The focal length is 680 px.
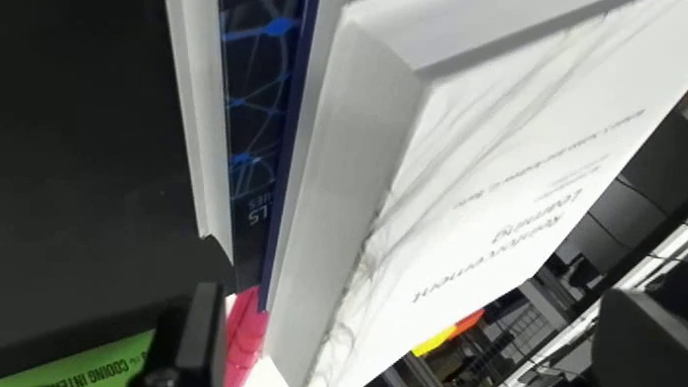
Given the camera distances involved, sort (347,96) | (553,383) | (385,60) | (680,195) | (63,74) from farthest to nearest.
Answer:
(553,383) > (680,195) > (63,74) > (347,96) > (385,60)

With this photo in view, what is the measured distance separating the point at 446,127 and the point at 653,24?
8.7 cm

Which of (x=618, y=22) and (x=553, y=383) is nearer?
(x=618, y=22)

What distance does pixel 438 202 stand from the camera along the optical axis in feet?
0.754

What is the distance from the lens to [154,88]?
29.5 cm

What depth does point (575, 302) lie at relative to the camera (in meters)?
3.089

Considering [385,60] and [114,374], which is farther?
[114,374]

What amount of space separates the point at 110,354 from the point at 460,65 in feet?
1.171

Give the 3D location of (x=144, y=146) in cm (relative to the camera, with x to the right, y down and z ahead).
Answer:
(-9.7, -2.3, 32.1)

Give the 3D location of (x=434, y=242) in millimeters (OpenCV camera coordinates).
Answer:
(34, 19, 262)

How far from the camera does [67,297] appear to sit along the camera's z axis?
0.383 metres

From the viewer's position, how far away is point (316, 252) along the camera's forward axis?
26.0 cm

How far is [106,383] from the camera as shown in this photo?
43.0cm

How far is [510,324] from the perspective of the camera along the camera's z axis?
3487 mm

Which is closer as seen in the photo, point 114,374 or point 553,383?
point 114,374

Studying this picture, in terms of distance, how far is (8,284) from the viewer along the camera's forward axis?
0.340 m

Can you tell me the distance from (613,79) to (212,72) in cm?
15.1

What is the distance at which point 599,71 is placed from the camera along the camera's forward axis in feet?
0.755

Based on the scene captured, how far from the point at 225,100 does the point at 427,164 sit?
8.9 cm

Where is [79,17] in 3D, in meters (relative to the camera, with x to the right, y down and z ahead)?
(-0.098, -0.065, 0.245)

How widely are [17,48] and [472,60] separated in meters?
0.164

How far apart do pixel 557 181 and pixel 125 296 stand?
0.268 metres

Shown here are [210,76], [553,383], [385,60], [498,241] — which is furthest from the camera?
[553,383]
